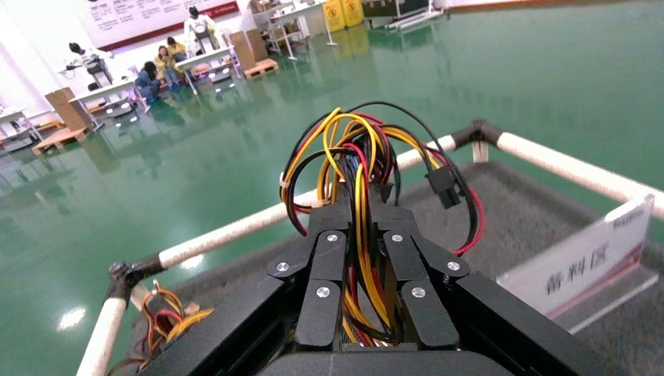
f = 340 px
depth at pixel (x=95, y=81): 7046 mm
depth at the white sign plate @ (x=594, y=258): 354 mm
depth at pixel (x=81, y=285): 2262 mm
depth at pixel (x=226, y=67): 8174 mm
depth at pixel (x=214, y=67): 8039 mm
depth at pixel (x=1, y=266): 2739 mm
